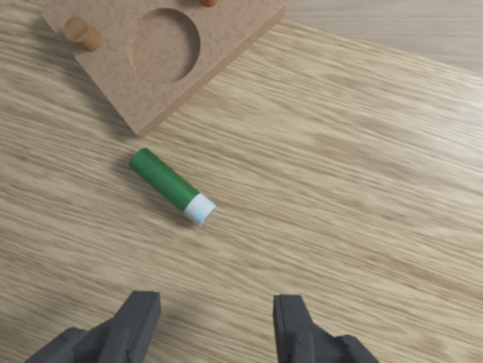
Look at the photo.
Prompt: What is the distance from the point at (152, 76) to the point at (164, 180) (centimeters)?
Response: 5.8

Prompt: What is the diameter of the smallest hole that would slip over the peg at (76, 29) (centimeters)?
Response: 1.3

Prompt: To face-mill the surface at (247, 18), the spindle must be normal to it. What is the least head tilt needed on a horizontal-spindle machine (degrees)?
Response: 90

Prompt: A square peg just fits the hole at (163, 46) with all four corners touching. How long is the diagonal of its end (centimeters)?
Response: 4.0

